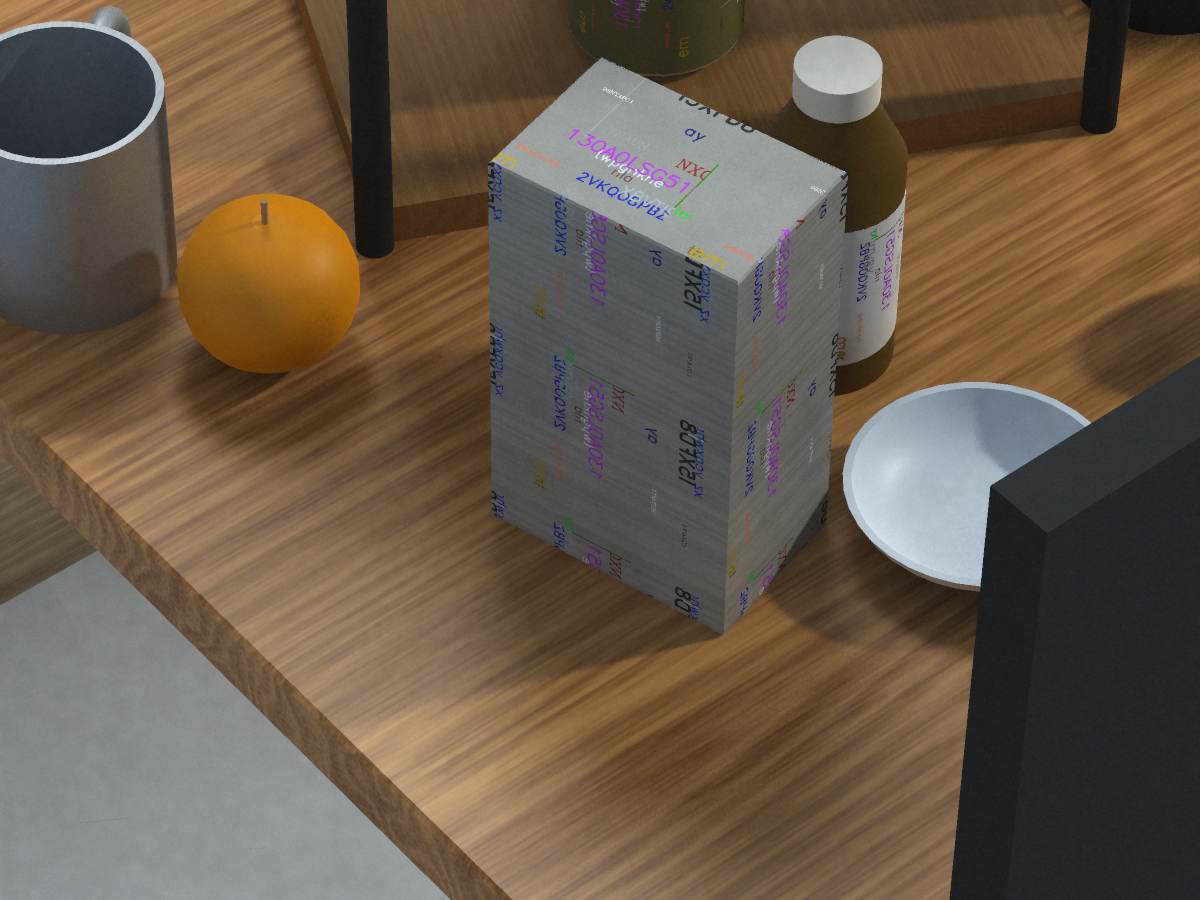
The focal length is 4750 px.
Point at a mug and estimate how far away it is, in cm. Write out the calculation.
Position in the image: (89, 207)
Opposite edges: (88, 22), (88, 332)
Apparent size = 332 - 22 = 310 px
Actual size ≈ 11.0 cm
Depth = focal length · actual size / apparent size = 4750 · 11.0 / 310 = 168.5 cm
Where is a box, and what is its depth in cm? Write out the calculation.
Position in the image: (663, 341)
Opposite edges: (490, 335), (836, 357)
Apparent size = √((836 - 490)² + (357 - 335)²) = 347 px
Actual size ≈ 11.5 cm
Depth = focal length · actual size / apparent size = 4750 · 11.5 / 347 = 157.4 cm
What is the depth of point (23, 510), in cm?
259.9
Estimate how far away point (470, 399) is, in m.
1.677
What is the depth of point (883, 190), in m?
1.617
